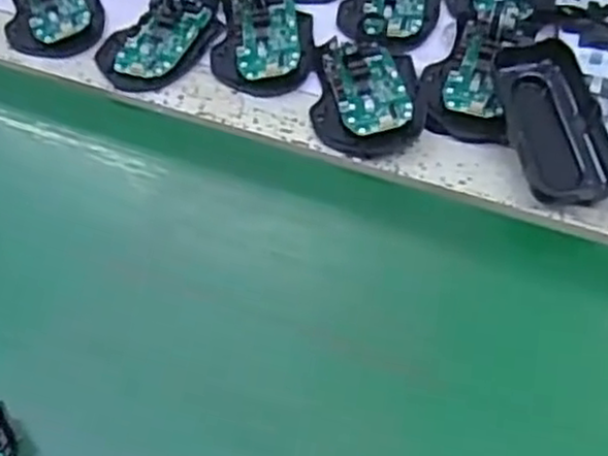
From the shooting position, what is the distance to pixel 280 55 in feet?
1.751

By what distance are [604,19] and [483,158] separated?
5.87 inches

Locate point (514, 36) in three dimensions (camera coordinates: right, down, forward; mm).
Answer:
(145, -132, 525)

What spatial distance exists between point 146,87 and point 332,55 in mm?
134

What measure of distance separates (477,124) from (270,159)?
0.439 ft

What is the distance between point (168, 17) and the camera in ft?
1.868

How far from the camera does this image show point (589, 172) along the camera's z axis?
17.91 inches

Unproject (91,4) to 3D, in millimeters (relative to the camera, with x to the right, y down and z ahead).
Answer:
(-168, -177, 596)

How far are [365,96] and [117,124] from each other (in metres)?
0.170

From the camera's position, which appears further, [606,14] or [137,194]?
[606,14]

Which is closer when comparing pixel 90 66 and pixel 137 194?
pixel 137 194

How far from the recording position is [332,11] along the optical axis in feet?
1.911

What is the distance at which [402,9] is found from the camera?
1.871 ft

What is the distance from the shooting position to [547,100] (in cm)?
48.1

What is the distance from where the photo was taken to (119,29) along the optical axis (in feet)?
1.888

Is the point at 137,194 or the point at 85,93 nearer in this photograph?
the point at 137,194

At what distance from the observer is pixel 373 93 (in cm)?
49.9

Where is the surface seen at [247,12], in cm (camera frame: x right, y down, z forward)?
(-4.2, -16.1, 56.5)

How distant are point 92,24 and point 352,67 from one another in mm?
210

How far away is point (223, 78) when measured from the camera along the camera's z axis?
1.757 ft

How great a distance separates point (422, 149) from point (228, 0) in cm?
20.6
